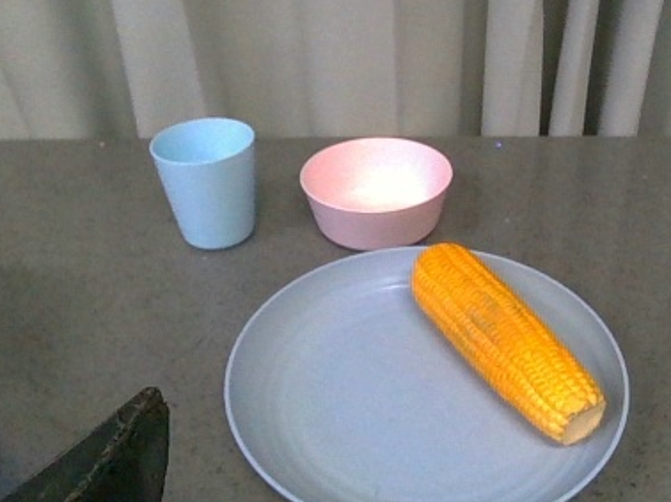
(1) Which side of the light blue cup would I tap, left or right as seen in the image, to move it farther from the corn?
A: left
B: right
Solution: B: right
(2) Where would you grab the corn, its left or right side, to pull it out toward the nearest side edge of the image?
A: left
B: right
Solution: B: right
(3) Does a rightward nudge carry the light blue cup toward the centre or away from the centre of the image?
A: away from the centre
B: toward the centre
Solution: B: toward the centre
